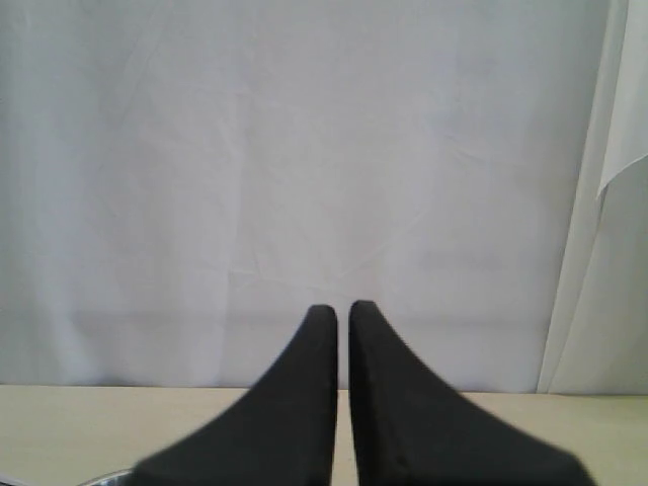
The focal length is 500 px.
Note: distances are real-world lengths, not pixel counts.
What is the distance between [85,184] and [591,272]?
722mm

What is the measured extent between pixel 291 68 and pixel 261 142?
107mm

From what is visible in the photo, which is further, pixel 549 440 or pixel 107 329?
pixel 107 329

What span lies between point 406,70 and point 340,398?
47.2cm

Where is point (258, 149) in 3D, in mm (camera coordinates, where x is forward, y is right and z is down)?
(695, -90, -103)

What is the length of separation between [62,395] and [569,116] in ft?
2.66

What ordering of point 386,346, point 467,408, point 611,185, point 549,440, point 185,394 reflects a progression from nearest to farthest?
point 467,408 → point 386,346 → point 549,440 → point 611,185 → point 185,394

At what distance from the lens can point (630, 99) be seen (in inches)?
23.85

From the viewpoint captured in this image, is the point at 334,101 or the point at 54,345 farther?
the point at 54,345

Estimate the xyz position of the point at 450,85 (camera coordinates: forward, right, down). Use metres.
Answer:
(0.682, 0.172, -0.187)

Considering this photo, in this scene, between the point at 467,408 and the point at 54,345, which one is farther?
the point at 54,345

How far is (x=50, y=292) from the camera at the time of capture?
28.60 inches

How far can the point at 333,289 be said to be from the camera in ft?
2.40

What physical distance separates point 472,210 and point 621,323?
0.896 feet

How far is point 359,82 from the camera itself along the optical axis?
2.232 feet

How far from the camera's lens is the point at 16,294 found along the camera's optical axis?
72.6 centimetres

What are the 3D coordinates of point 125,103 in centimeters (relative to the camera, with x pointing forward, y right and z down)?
(68.2, -26.9, -16.2)

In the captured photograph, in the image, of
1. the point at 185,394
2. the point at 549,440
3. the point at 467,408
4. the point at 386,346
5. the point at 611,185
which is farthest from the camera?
the point at 185,394

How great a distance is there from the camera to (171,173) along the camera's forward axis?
2.295 ft

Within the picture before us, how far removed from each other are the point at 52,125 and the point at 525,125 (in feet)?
2.12

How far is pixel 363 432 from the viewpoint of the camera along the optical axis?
0.295 feet

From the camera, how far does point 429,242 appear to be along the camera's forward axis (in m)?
0.72

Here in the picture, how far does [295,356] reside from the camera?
8.8 cm
